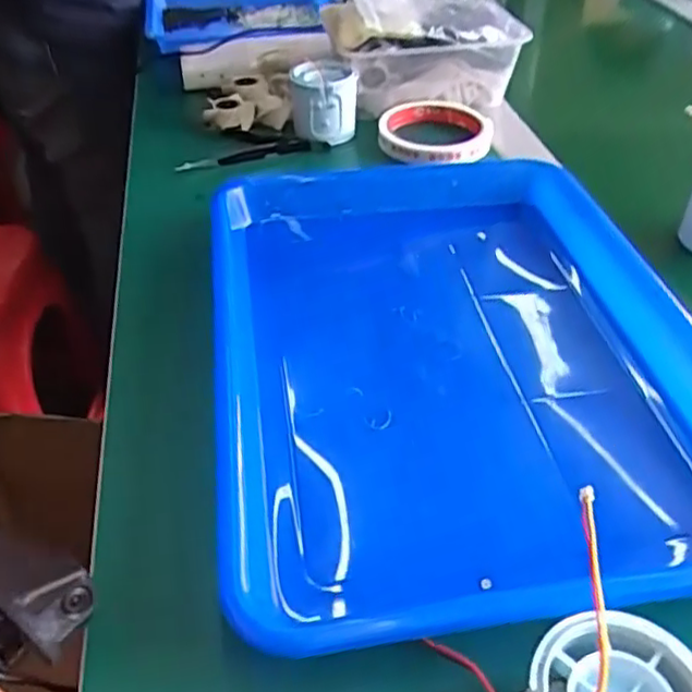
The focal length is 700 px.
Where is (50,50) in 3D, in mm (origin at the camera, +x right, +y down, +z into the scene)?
(-321, -321, 754)

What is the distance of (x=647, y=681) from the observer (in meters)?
0.219

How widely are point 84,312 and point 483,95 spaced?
66.3cm

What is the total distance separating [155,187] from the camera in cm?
57.1

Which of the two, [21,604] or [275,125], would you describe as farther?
[275,125]

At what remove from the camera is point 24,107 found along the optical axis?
906 mm

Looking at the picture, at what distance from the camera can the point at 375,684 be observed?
0.259m

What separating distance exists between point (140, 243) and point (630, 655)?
54.1 centimetres

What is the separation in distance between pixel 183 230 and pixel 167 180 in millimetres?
47

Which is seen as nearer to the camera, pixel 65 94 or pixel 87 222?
pixel 65 94

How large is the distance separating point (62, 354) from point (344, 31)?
0.629 m

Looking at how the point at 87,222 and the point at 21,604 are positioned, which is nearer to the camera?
the point at 21,604

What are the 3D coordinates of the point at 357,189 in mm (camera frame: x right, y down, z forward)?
(8, -111, 494)

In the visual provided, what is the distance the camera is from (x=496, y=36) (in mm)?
610

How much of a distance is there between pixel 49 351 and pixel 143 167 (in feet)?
1.613

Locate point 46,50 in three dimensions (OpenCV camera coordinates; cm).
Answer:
(-32.9, -32.4, 76.0)

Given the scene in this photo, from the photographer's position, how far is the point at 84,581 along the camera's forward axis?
0.249 m

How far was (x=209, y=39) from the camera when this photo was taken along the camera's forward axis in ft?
2.319

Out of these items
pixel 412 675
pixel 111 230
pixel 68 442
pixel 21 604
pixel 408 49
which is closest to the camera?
pixel 21 604

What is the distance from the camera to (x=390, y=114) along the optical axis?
600 millimetres

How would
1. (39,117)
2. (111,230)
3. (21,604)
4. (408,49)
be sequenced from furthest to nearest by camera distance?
1. (111,230)
2. (39,117)
3. (408,49)
4. (21,604)

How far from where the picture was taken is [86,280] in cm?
110.2

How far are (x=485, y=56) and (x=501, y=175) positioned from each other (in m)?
0.154
